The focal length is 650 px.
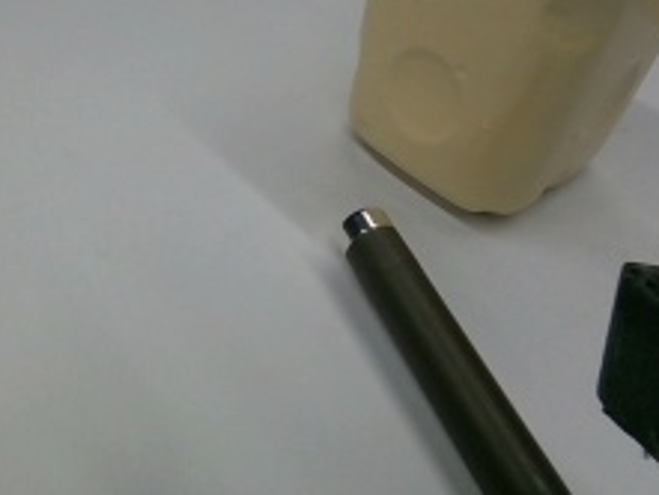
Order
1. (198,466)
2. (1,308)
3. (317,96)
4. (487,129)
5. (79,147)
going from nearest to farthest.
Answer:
1. (198,466)
2. (1,308)
3. (487,129)
4. (79,147)
5. (317,96)

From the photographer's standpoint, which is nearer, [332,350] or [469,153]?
[332,350]

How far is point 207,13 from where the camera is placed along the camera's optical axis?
0.331 metres

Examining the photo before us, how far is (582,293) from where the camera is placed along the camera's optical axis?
23.2cm

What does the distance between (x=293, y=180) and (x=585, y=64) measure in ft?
0.349

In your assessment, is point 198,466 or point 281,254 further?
point 281,254

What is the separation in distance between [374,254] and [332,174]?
61 mm

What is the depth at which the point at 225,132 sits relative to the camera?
0.267 meters

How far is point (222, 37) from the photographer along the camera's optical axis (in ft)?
1.037

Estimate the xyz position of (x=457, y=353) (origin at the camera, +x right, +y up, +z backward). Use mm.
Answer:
(34, -29, -186)

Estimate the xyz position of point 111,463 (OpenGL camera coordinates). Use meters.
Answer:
(-0.058, -0.058, -0.168)

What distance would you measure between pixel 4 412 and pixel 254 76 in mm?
186

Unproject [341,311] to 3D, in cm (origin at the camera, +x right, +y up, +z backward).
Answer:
(0.3, -2.1, -21.3)

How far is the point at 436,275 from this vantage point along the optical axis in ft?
0.750

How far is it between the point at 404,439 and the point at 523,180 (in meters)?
0.098

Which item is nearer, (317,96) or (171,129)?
(171,129)

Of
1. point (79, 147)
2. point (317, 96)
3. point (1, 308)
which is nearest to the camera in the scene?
point (1, 308)

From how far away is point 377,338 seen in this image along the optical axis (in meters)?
0.208

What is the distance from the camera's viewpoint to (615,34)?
7.57 inches

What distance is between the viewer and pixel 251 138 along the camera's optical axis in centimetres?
26.6

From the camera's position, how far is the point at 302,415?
7.33 inches

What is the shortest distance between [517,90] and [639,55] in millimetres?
48

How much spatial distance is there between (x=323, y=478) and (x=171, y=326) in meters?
0.065
